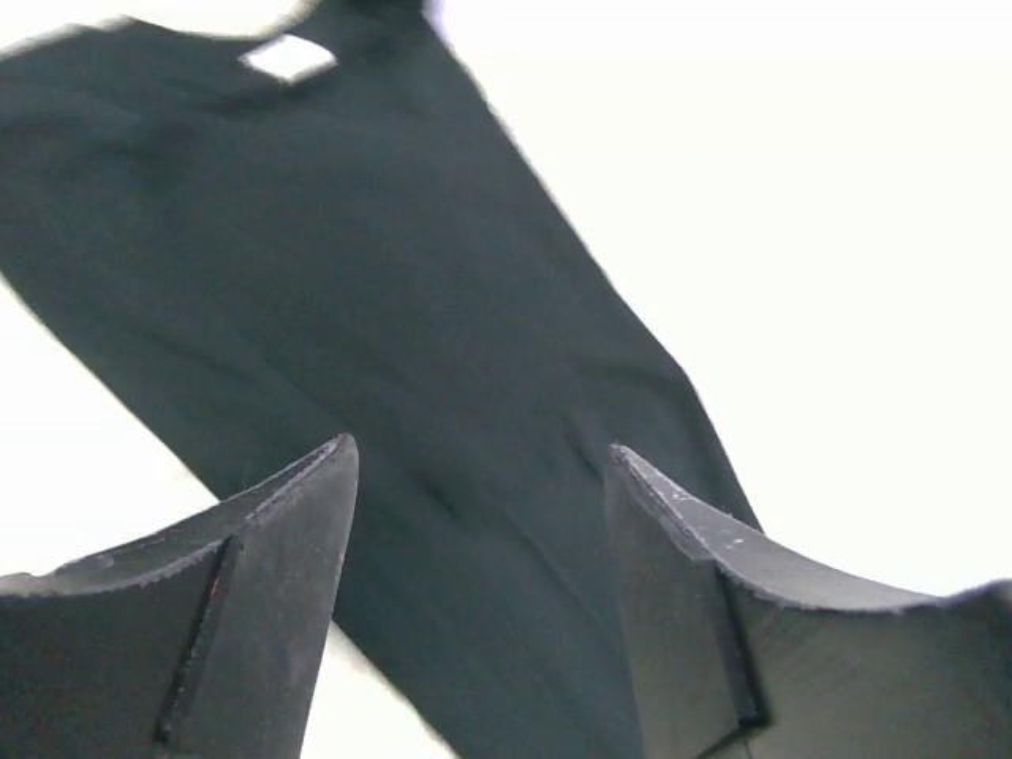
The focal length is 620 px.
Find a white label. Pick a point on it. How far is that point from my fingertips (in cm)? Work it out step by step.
Where the fingertips would meet: pixel (479, 457), depth ≈ 14.9 cm
White label: pixel (290, 59), depth ≈ 32.2 cm
Ahead = object depth − fingertip depth = 32.2 − 14.9 = 17.3 cm
Right of the fingertips ≈ -10.6 cm
Down from the fingertips ≈ -18.8 cm
Straight-line distance = √(ahead² + right² + down²) = √(17.3² + (-10.6)² + (-18.8)²) = 27.7 cm
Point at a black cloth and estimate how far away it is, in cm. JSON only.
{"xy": [286, 268], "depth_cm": 30.5}
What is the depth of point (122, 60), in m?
0.275
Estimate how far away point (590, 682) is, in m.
0.384
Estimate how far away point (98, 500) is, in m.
0.249
